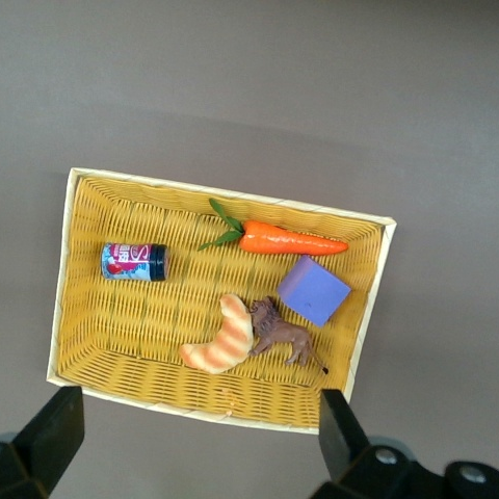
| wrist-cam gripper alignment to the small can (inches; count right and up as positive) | (-4.4, 0.3) |
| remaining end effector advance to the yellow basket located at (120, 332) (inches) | 15.3 |
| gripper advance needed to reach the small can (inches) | 13.3 |
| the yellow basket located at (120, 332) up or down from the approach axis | down |
